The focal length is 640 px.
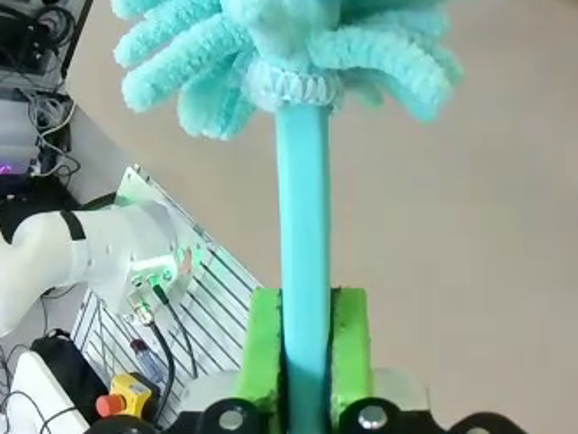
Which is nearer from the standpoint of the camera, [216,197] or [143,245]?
[216,197]

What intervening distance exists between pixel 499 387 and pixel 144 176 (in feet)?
2.39

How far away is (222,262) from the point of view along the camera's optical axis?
0.98 metres

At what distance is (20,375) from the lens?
1216mm

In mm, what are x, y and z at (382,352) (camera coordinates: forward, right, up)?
(658, 98, -144)

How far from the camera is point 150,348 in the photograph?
1.08 m

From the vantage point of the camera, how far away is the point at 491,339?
1.910 ft

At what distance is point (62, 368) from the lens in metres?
1.19

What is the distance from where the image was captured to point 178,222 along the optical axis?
102.9cm

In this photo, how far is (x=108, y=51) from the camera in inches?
36.20

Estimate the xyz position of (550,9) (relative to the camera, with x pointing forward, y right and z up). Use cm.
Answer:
(52.8, 24.2, 18.7)

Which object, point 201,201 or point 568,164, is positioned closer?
point 568,164

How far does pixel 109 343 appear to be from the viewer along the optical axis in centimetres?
116.6

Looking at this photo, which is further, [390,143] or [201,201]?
[201,201]

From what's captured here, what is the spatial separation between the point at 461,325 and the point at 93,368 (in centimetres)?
85.0

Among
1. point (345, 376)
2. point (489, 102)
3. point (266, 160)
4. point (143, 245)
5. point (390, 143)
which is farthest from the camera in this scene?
point (143, 245)

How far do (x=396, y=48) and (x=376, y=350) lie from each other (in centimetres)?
59.4

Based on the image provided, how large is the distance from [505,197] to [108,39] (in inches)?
25.44

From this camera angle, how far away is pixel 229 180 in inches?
30.62

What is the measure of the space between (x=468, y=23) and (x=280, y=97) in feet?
1.75

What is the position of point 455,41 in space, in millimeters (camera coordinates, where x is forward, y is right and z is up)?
(589, 164, 170)

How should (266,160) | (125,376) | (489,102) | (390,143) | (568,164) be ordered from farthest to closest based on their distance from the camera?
(125,376) → (266,160) → (390,143) → (489,102) → (568,164)

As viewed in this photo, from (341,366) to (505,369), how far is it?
50.9cm
